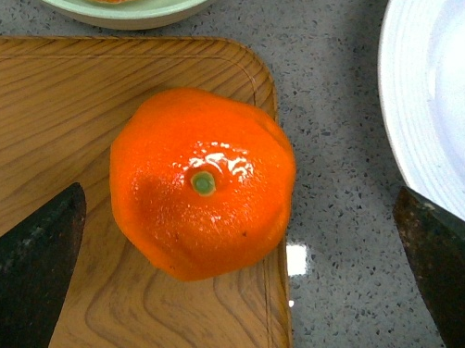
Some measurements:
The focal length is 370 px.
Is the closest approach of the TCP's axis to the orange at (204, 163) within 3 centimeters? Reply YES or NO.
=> YES
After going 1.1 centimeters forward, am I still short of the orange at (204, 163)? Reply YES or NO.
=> YES
